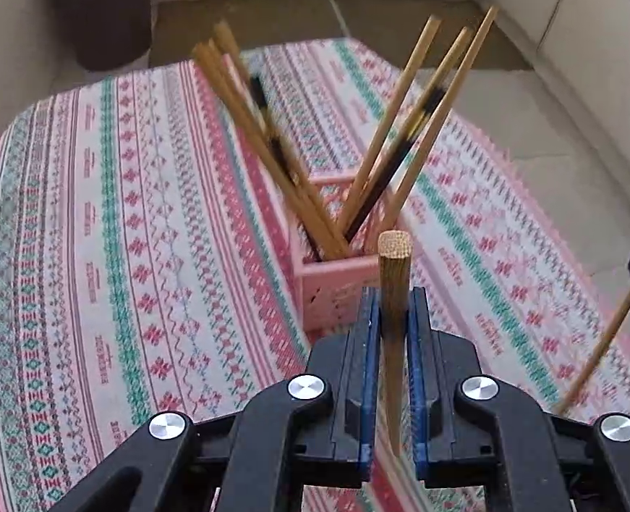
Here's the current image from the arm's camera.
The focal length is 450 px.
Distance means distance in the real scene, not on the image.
point-to-point distance the spot at <496, 186>–the spot at <537, 91> = 73 cm
the spot at <492, 151>/the spot at <537, 91> farther from lens = The spot at <537, 91>
distance camera to the spot at <559, 89> = 93 cm
farther target (the spot at <550, 238>, the spot at <323, 106>) = The spot at <323, 106>
depth to the spot at <496, 186> = 44 cm
the spot at <478, 236> depth from viewpoint = 41 cm
